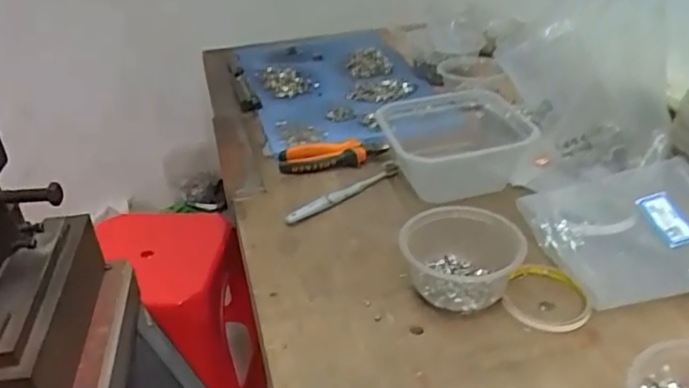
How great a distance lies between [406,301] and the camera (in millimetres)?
566

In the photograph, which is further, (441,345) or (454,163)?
(454,163)

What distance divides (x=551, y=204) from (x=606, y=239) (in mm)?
66

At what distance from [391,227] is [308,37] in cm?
67.2

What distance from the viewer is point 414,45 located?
1.083 metres

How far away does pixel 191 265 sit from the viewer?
107.3 centimetres

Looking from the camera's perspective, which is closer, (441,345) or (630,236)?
(441,345)

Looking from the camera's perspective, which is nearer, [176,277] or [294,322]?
[294,322]

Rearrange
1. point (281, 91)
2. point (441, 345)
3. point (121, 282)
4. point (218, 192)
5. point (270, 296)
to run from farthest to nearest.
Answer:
point (218, 192) > point (281, 91) > point (121, 282) > point (270, 296) > point (441, 345)

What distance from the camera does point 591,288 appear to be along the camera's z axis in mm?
552

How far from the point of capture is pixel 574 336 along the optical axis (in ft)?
1.694

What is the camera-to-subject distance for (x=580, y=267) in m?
0.570

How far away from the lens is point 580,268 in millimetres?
570

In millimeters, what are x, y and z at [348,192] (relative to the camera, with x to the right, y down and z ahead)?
(5, -2, 730)

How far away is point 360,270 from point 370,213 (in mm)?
110

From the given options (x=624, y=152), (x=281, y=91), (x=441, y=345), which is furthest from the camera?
(x=281, y=91)

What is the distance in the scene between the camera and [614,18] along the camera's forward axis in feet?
2.434

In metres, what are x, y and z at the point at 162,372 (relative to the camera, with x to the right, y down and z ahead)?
(-0.243, 0.238, 0.778)

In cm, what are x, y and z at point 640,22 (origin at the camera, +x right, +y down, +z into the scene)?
(36.8, -21.2, 72.2)

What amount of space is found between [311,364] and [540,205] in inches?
12.10

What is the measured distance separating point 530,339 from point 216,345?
0.670 meters

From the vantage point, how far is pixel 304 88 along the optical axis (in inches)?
38.81

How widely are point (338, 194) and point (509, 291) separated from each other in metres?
0.251
